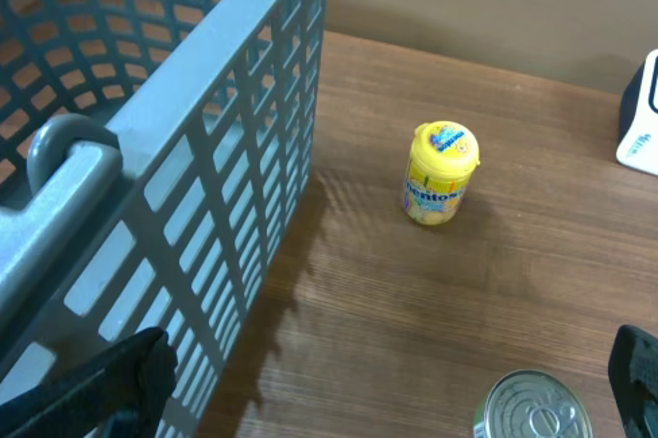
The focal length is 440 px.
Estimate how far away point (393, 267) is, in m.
0.392
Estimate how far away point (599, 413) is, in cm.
33.5
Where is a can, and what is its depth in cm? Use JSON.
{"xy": [531, 409], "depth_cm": 30.2}
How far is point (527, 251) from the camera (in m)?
0.417
